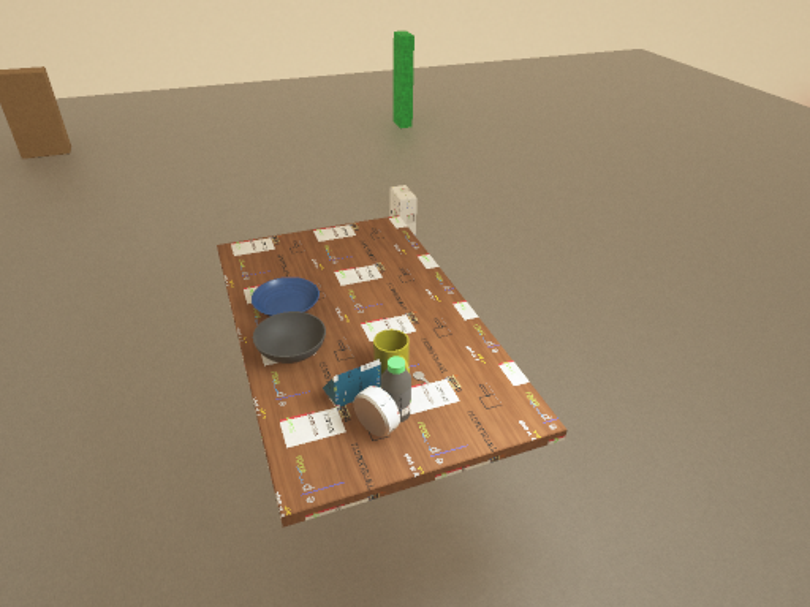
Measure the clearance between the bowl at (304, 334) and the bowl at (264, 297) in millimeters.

13 mm

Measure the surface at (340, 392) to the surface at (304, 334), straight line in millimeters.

216 mm

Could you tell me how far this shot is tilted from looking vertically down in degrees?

54°

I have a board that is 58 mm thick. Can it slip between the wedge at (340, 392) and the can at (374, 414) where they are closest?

nope

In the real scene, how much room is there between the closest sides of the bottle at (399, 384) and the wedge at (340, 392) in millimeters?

35 mm

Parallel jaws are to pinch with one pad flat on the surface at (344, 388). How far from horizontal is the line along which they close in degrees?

0°

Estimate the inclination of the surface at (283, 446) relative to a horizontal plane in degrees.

0°

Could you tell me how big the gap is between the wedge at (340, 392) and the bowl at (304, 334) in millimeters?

70 mm

